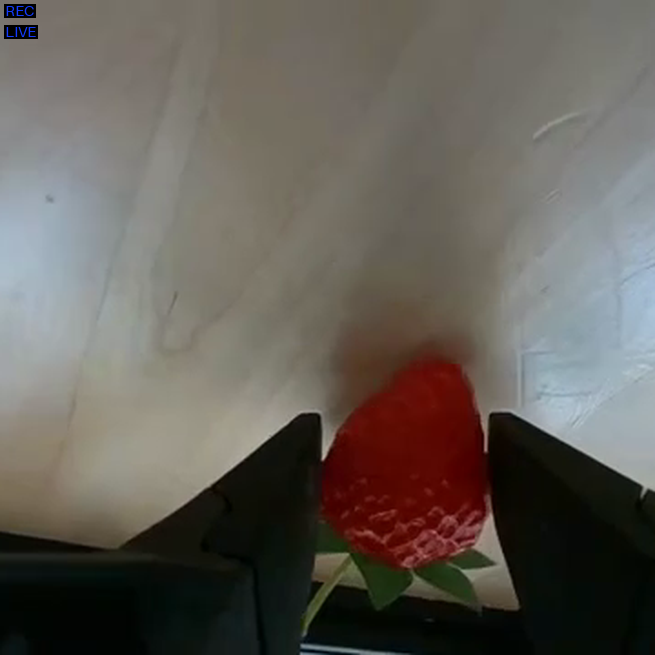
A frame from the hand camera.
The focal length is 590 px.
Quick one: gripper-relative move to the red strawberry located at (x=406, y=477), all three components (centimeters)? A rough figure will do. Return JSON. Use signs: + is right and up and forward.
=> {"right_cm": 0, "up_cm": 0, "forward_cm": -1}
